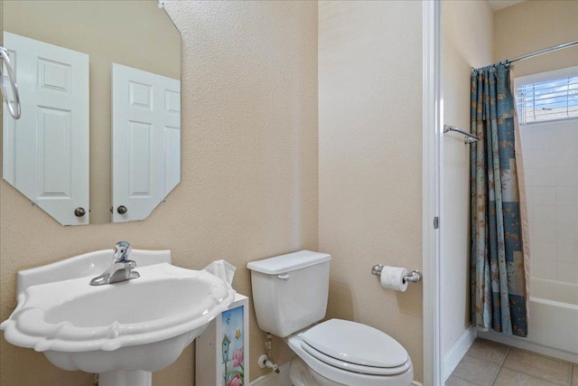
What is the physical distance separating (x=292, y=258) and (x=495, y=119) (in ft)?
5.92

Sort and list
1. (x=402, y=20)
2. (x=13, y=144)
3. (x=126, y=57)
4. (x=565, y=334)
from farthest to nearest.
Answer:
1. (x=565, y=334)
2. (x=402, y=20)
3. (x=126, y=57)
4. (x=13, y=144)

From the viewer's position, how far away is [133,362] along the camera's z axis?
0.66 meters

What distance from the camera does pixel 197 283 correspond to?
101cm

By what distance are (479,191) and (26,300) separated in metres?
2.52

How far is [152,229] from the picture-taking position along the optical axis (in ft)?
3.92

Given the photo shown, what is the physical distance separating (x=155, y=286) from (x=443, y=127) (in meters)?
1.65

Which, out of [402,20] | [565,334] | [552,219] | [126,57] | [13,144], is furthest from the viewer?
[552,219]

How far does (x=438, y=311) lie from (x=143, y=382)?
133 cm

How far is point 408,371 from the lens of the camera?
3.91ft

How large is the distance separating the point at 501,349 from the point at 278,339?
1652 mm

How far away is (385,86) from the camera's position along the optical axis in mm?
1687

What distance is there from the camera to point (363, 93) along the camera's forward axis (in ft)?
5.80

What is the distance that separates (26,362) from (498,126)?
2.80 meters

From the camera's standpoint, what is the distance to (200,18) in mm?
1343

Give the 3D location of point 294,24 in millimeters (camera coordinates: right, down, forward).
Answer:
(35, -1002, 1810)

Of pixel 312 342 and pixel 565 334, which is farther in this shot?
pixel 565 334

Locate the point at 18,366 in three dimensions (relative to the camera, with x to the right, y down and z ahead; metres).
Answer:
(-0.81, 0.52, 0.91)

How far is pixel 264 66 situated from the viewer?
1.63m

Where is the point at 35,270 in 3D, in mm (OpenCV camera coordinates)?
(-769, 236, 921)

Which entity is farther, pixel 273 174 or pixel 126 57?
pixel 273 174

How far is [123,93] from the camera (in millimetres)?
1130

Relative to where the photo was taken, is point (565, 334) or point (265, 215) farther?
point (565, 334)
